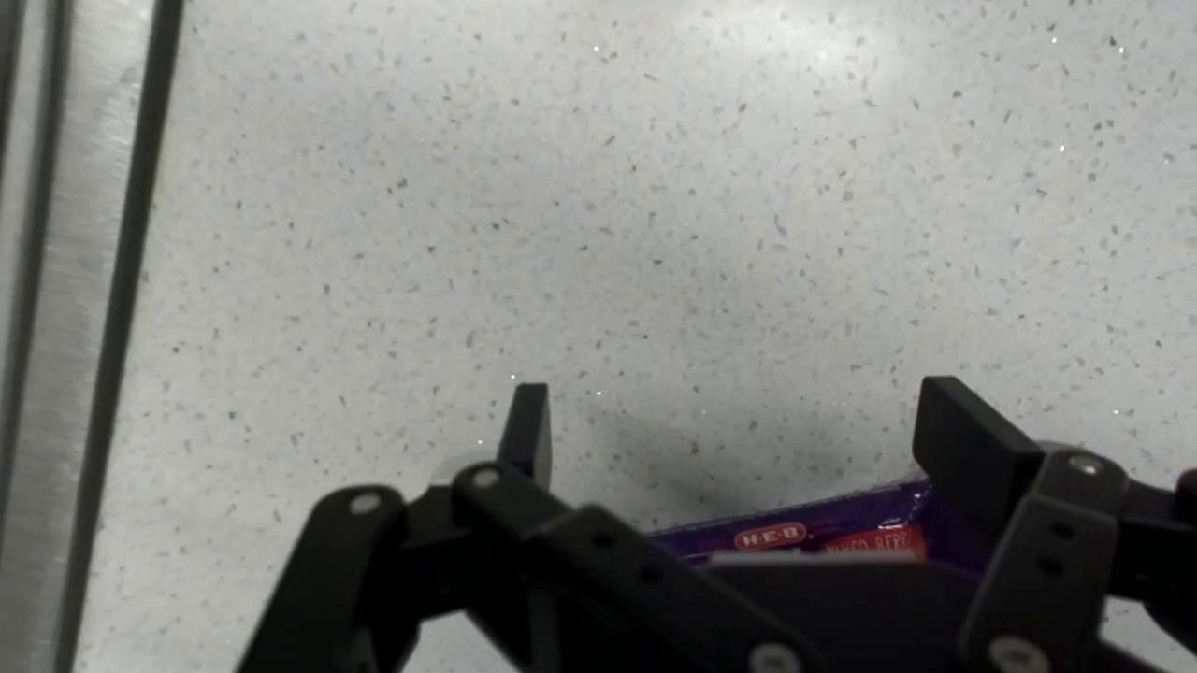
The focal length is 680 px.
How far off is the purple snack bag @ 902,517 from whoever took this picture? 0.211 meters
